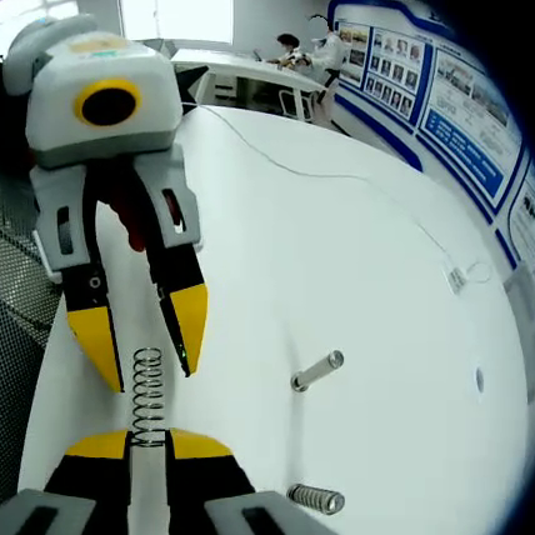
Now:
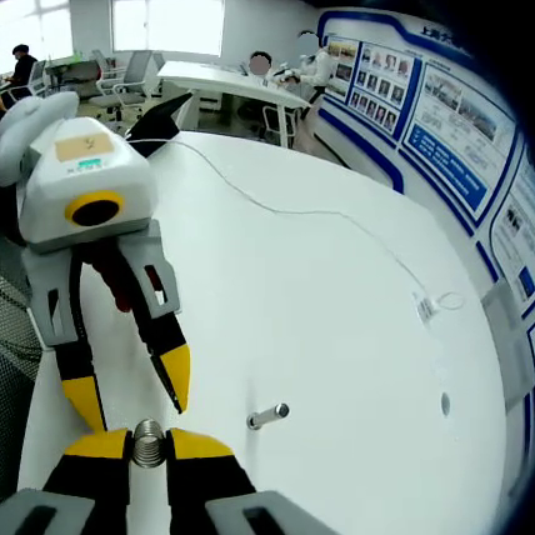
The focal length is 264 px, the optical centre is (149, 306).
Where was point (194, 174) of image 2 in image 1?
[214, 139]
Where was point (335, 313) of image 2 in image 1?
[370, 270]
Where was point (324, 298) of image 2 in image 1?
[357, 255]
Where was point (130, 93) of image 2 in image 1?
hidden
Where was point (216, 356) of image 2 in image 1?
[251, 308]
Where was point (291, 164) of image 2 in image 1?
[311, 134]
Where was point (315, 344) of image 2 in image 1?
[353, 299]
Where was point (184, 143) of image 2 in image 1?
[203, 109]
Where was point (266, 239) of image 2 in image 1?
[293, 197]
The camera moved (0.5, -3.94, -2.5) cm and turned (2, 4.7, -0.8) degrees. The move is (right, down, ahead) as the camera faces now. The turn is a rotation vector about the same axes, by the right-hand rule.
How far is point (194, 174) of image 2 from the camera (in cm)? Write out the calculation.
Match in image 1: (214, 139)
Lens distortion: too large to triangulate
Depth ≈ 43.7 cm
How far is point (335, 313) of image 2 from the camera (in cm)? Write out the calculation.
Match in image 1: (370, 270)
Lens distortion: too large to triangulate
Depth ≈ 27.9 cm
